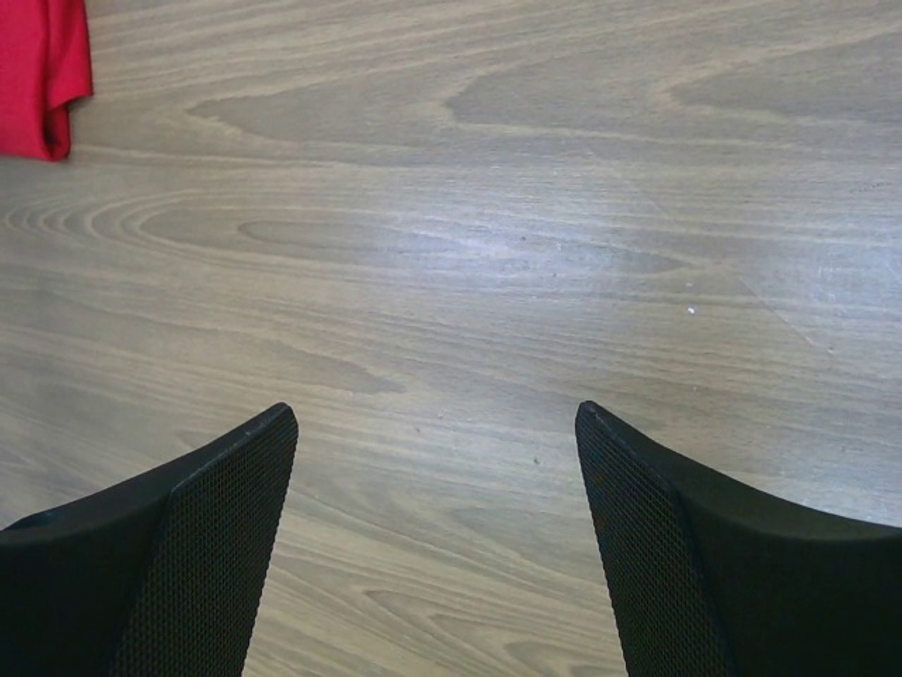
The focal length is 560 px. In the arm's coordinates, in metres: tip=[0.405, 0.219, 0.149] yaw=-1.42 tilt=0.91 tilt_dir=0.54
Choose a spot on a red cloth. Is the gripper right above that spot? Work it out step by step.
Red cloth: pixel (45, 57)
Where the gripper would land: (563, 367)
Offset right in the image ≈ -0.362 m
Offset up in the image ≈ 0.212 m
Image right, in the arm's axes = (cos(yaw), sin(yaw)) = (cos(-1.42), sin(-1.42)) = (0.150, -0.989)
Image up, in the arm's axes = (-sin(yaw), cos(yaw)) = (0.989, 0.150)
Move = offset right * image right + offset up * image up = -0.362 * (0.150, -0.989) + 0.212 * (0.989, 0.150) = (0.155, 0.390) m
New position = tip + move = (0.405, 0.219) + (0.155, 0.390) = (0.560, 0.609) m
Distance to move = sqrt(0.155^2 + 0.390^2) = 0.420 m
Lined up (within 0.02 m)? 0.420 >= 0.02, so no
